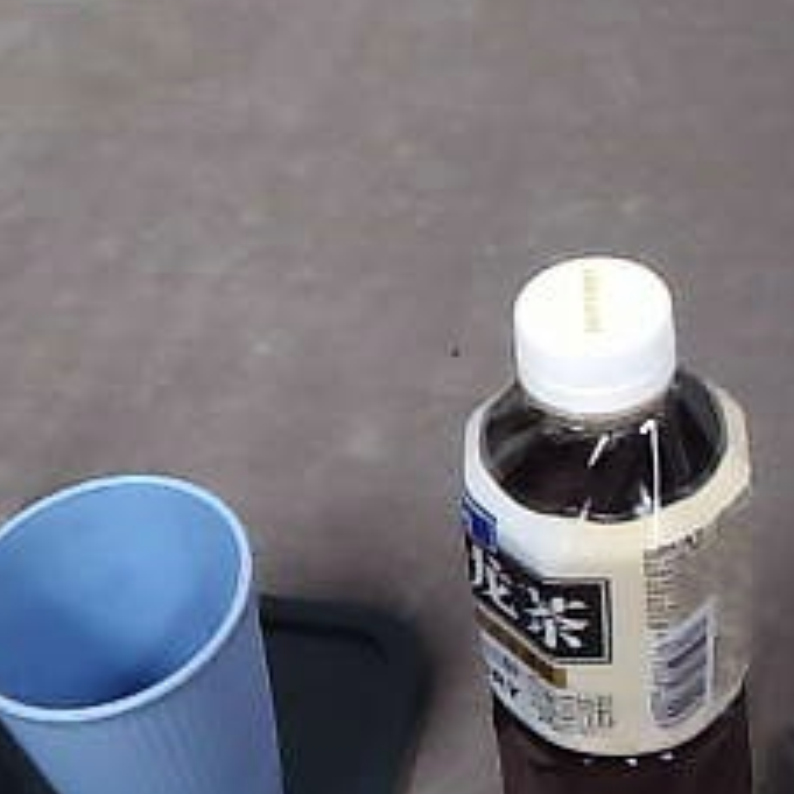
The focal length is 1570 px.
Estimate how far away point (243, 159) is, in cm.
73.5
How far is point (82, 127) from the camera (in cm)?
78.1
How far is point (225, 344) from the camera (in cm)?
64.3
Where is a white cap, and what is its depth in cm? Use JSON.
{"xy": [592, 323], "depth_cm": 30.6}
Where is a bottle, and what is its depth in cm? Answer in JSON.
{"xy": [606, 466], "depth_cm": 31.4}
